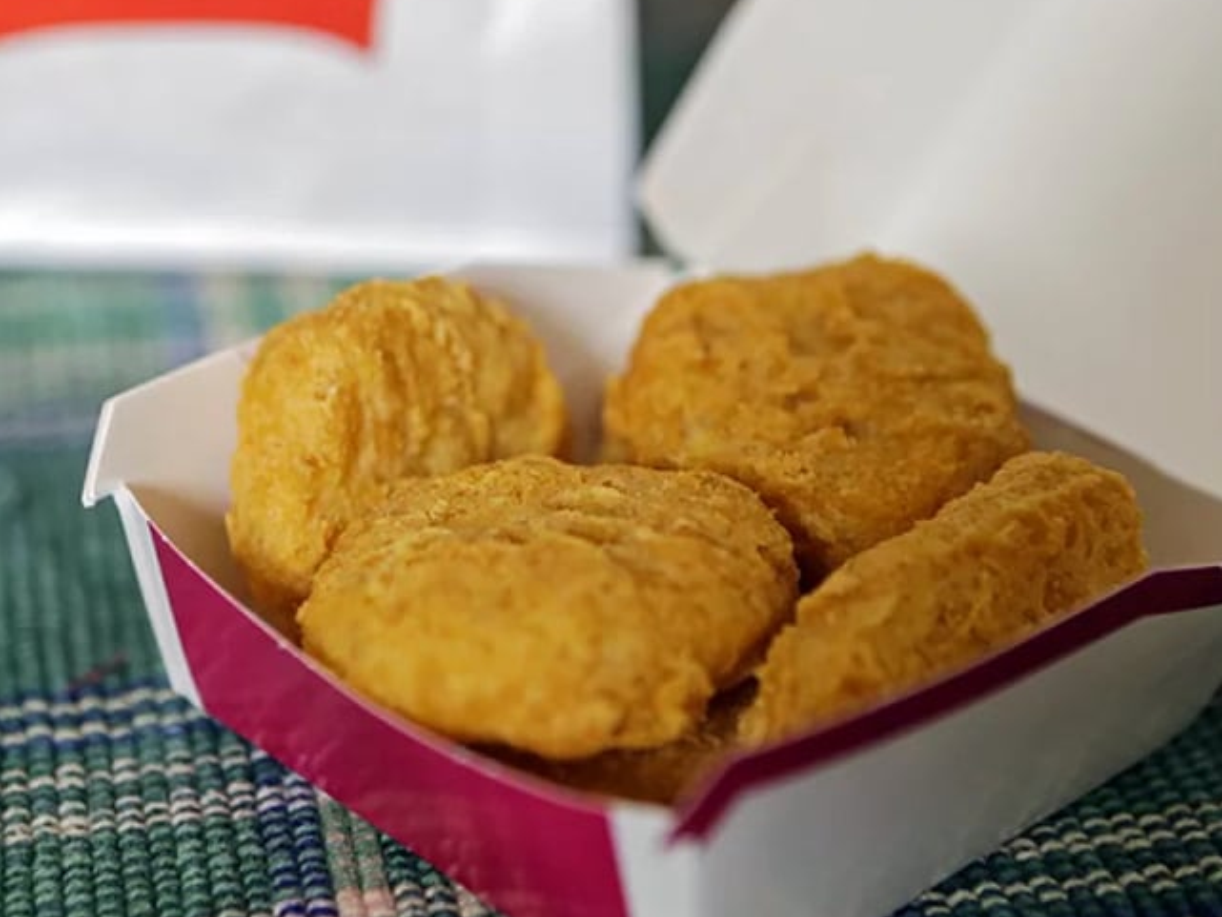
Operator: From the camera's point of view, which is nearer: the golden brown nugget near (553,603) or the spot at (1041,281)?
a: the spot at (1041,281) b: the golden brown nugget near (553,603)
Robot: b
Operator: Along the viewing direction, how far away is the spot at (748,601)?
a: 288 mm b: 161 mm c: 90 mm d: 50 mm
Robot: a
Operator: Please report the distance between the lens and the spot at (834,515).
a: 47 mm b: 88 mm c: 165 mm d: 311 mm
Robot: d
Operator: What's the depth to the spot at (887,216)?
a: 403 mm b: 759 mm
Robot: a
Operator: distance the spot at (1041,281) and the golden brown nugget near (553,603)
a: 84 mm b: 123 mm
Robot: b
